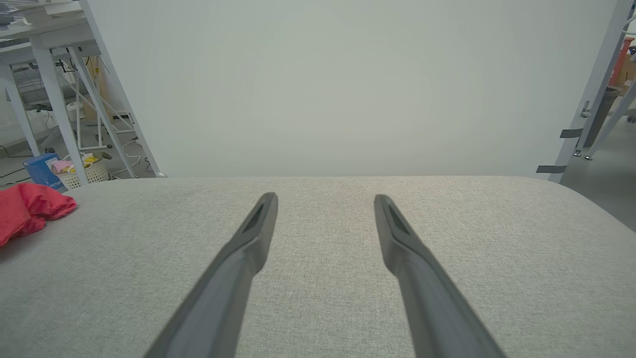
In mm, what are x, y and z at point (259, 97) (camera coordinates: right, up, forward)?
(-155, 216, 644)

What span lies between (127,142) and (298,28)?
2.314 m

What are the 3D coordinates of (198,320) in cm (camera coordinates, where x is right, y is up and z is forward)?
(-2.9, -3.4, 5.7)

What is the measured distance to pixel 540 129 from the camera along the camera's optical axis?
54.7 centimetres

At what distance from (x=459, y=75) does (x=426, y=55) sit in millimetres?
86

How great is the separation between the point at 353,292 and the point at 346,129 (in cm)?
46.4

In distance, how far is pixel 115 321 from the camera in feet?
0.781

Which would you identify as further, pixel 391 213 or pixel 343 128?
pixel 343 128

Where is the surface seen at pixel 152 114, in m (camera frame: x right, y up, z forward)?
(-0.514, 0.200, 0.743)

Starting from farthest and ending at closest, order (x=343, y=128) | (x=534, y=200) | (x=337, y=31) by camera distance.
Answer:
(x=343, y=128) → (x=337, y=31) → (x=534, y=200)

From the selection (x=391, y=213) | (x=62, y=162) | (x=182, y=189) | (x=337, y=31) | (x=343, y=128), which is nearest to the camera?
(x=391, y=213)

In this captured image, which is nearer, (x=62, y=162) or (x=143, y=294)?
(x=143, y=294)

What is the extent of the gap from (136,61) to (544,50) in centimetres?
99.2

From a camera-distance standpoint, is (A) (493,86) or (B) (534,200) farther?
(A) (493,86)

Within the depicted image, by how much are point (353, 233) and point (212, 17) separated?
60.0 cm

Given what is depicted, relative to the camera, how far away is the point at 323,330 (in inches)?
8.53

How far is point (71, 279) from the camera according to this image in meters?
0.290

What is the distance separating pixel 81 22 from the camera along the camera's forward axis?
0.754 meters

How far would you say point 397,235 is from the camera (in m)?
0.083

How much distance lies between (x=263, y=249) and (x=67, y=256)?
0.421 metres

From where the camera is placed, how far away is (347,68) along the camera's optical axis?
564 millimetres

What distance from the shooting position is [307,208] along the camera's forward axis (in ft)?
1.248

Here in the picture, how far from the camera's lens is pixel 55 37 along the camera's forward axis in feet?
2.724
